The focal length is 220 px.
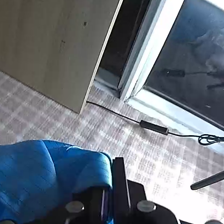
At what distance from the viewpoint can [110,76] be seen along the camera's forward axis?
0.629m

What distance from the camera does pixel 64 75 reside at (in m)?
0.516

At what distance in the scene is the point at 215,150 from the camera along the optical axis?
0.596m

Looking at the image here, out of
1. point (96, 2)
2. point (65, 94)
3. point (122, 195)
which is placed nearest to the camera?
point (122, 195)

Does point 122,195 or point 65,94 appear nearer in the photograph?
point 122,195

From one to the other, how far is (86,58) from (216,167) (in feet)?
1.460

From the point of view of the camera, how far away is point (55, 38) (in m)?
0.468

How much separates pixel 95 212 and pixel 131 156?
446 mm

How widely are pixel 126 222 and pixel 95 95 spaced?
0.545 meters

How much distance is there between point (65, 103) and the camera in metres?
0.557

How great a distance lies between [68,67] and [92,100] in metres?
0.132

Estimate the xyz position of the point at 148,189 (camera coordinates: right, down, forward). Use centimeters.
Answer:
(8.1, 17.3, 47.7)

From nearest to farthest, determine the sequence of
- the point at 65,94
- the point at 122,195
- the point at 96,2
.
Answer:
the point at 122,195 → the point at 96,2 → the point at 65,94

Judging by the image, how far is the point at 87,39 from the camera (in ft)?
1.465

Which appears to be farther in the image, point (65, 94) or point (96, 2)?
point (65, 94)

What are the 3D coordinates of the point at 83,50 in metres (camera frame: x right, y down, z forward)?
(-0.061, -0.131, 0.463)

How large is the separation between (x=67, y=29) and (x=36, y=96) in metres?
0.205

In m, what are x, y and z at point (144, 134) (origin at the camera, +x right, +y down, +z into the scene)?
(0.083, 0.057, 0.573)

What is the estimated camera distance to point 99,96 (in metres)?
0.613

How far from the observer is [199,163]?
0.556 meters

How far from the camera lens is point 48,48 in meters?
0.489

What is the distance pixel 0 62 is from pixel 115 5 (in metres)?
0.374
